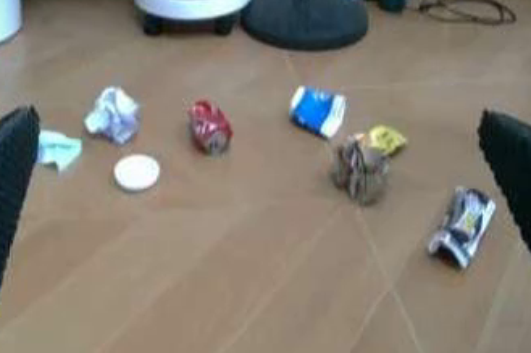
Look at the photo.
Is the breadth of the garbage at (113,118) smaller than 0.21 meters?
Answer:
Yes
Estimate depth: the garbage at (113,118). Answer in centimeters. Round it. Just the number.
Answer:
117
